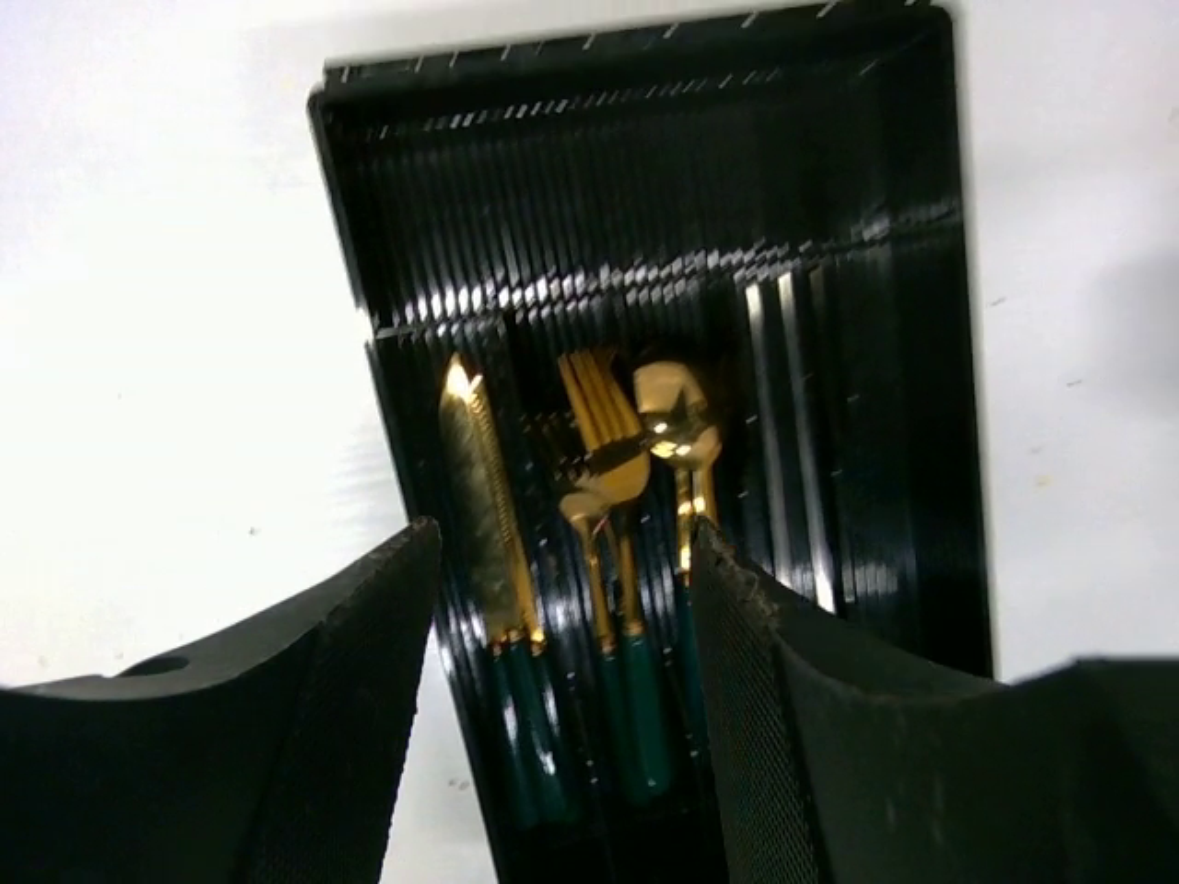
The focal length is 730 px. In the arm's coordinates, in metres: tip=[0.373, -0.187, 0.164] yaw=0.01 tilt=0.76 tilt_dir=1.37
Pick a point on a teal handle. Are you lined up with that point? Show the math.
Teal handle: pixel (649, 722)
Going straight down, the gripper lands at: (506, 440)
Error right in the picture ≈ 0.058 m
Error up in the picture ≈ -0.122 m
Picture right, in the arm's axes = (cos(yaw), sin(yaw)) = (cos(0.01), sin(0.01)) = (1.000, 0.010)
Picture up, in the arm's axes = (-sin(yaw), cos(yaw)) = (-0.010, 1.000)
Move = error right × picture right + error up × picture up = 0.058 × (1.000, 0.010) + (-0.122) × (-0.010, 1.000) = (0.059, -0.121) m
New position = tip + move = (0.373, -0.187) + (0.059, -0.121) = (0.432, -0.308) m
Distance to move = √(0.059² + (-0.121)²) = 0.135 m
Lined up (within 0.02 m)? 0.135 ≥ 0.02, so no
